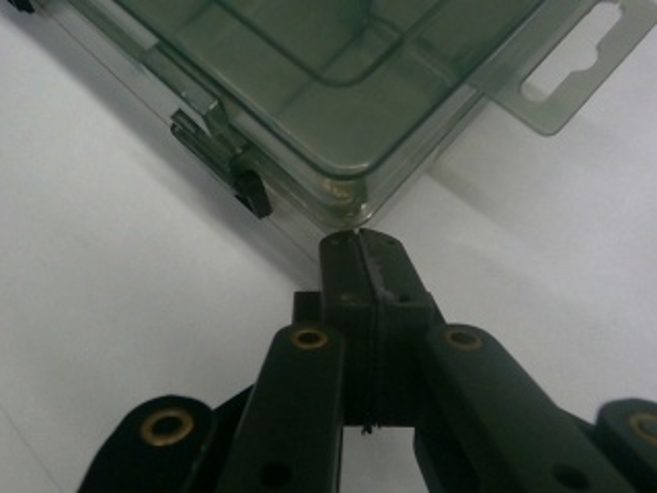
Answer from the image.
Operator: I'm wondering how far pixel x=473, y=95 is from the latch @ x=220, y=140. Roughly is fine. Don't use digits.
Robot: six centimetres
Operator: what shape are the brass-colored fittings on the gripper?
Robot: they're round, like little rings.
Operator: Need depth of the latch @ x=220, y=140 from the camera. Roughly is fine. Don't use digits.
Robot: ten centimetres
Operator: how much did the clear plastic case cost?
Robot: i can't tell its price from the photo.
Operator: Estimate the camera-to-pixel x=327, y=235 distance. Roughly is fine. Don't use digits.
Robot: thirteen centimetres
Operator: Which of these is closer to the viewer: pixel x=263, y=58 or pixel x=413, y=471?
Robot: pixel x=413, y=471
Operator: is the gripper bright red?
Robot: no, it's black
